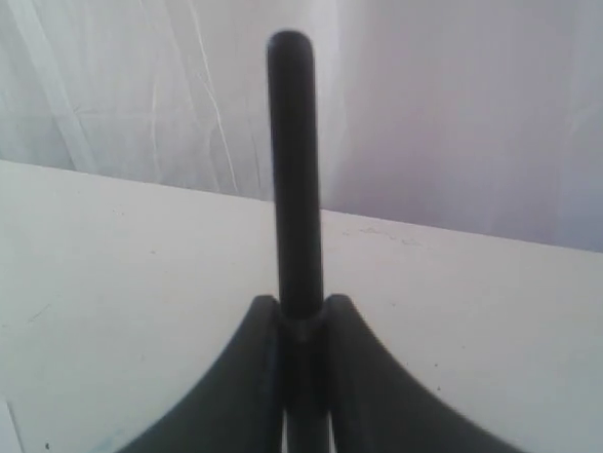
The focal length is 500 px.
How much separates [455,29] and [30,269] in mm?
560

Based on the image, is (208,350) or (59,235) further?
(59,235)

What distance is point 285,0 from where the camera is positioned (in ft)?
1.981

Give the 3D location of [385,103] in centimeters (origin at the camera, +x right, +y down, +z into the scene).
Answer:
(10.2, -15.0, 61.2)

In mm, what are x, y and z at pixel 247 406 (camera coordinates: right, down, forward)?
(-8, 27, 77)

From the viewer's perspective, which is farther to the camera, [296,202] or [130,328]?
[130,328]

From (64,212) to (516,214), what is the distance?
0.607 metres

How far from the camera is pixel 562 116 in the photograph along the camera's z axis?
52.9cm

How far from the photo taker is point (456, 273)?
0.519 meters

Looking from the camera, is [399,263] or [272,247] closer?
[399,263]

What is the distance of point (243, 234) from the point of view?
24.52 inches

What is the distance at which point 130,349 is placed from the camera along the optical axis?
0.483 metres

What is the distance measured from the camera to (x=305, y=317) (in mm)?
104

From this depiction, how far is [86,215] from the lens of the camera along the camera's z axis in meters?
0.707

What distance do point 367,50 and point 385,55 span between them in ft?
0.073

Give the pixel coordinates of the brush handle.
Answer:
(294,170)

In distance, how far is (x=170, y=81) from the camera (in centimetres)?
76.9

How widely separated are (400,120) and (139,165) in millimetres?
511
